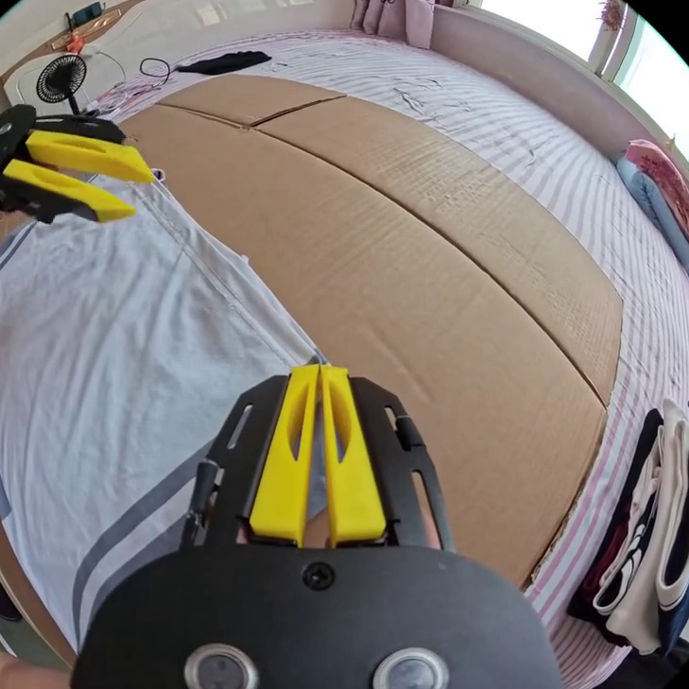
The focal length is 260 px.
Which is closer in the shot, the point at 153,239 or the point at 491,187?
the point at 153,239

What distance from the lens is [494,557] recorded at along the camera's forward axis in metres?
0.201

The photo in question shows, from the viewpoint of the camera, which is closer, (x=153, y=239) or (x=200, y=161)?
(x=153, y=239)

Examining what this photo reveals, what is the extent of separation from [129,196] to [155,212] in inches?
3.88

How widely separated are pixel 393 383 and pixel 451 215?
11.27 inches

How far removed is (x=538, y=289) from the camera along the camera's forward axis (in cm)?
34.3

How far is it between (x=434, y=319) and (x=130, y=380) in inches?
13.29

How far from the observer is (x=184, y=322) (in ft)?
0.820

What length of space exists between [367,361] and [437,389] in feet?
0.257

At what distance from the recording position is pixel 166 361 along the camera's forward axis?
23.2cm

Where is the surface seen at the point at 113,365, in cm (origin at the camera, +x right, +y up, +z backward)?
(-25.2, -1.7, -22.1)

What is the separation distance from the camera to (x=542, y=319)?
0.322 meters

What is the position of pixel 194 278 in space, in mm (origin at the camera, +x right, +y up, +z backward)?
(-171, 80, -272)

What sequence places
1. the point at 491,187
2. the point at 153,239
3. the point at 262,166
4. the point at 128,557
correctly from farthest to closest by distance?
the point at 491,187 > the point at 262,166 > the point at 153,239 > the point at 128,557

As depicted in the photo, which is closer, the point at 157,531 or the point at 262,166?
the point at 157,531

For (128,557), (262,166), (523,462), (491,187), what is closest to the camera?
(128,557)

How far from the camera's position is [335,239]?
1.042 feet

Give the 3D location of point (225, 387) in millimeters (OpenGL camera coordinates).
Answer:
(-112, -39, -230)

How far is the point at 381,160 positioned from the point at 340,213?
174mm

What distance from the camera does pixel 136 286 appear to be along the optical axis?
0.259m

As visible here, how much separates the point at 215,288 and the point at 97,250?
0.233 meters

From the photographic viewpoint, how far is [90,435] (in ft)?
0.615

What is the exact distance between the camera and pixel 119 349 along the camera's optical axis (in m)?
0.228
